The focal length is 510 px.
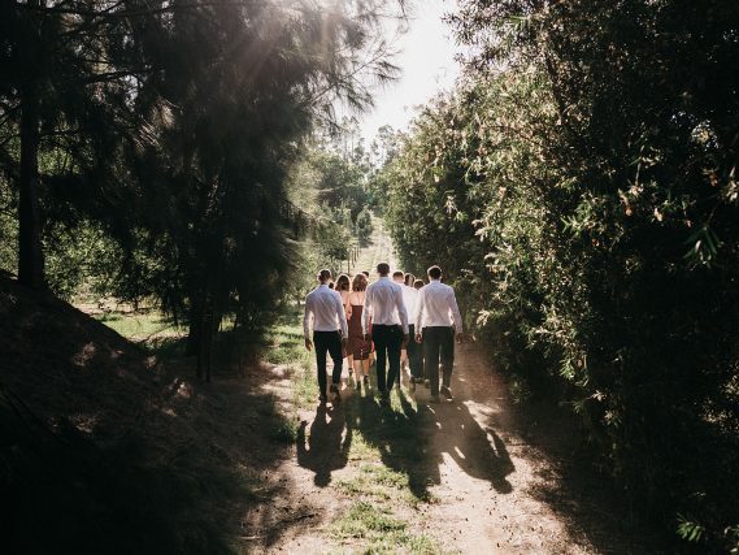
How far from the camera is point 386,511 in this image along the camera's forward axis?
459cm

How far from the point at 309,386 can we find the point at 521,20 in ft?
22.9

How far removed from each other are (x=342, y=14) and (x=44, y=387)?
4.91 meters

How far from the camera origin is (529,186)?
4421 millimetres

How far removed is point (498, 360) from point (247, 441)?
4.26 m

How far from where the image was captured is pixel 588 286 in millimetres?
3946

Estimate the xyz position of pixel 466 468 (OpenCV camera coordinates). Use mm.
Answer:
(1088, 2127, 5614)

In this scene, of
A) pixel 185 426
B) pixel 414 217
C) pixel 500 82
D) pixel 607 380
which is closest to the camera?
pixel 607 380

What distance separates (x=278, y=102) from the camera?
6.28m

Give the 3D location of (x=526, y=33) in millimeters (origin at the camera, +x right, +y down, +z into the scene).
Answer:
(1307, -2028, 4170)

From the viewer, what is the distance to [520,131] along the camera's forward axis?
428 centimetres

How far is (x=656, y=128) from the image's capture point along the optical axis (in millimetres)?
3223

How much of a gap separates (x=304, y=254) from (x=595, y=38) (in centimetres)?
759

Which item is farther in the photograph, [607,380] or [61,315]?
[61,315]

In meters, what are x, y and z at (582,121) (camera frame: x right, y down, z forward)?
(1.65, -1.21, 3.87)

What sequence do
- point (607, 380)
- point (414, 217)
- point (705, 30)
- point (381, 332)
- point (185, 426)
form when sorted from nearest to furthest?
point (705, 30) → point (607, 380) → point (185, 426) → point (381, 332) → point (414, 217)

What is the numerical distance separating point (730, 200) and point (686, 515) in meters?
2.21

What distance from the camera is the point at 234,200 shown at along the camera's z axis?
8.68 metres

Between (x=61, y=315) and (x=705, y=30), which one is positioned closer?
(x=705, y=30)

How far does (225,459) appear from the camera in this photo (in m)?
5.58

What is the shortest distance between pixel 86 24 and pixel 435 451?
6.11 meters

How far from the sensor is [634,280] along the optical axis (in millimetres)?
3500

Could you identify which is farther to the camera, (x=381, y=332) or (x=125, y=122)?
(x=381, y=332)
